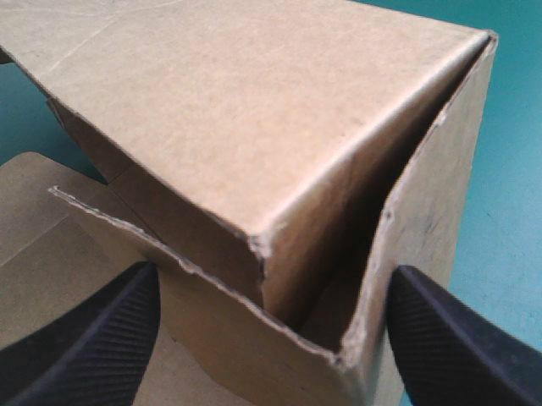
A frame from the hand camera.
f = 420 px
Question: how far the box at (284,143) from gripper fingers
Answer: 45 mm

